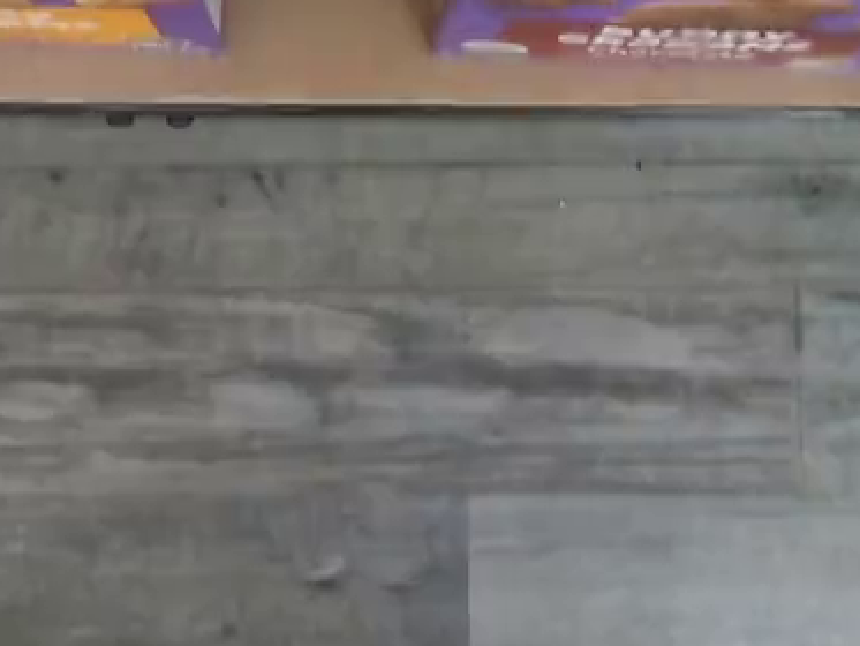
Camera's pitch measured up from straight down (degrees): 5°
